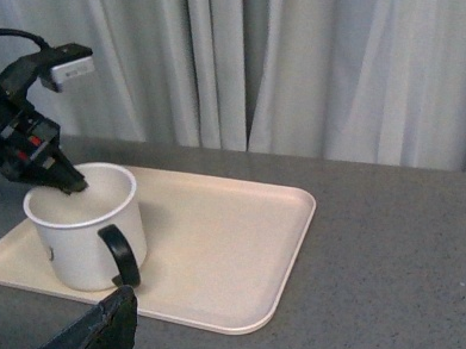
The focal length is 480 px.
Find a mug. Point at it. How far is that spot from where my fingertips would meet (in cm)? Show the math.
Where the fingertips would meet: at (332, 302), depth: about 10.0 cm
Mug: at (80, 226), depth: about 39.0 cm
Ahead = object depth - fingertip depth = 39.0 - 10.0 = 29.0 cm
Right of the fingertips: about -18.5 cm
Down from the fingertips: about 0.3 cm
Straight-line distance = sqrt(ahead^2 + right^2 + down^2) = sqrt(29.0^2 + (-18.5)^2 + 0.3^2) = 34.4 cm
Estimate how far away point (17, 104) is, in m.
0.390
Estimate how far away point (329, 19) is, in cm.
55.6
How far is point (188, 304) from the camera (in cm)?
42.6
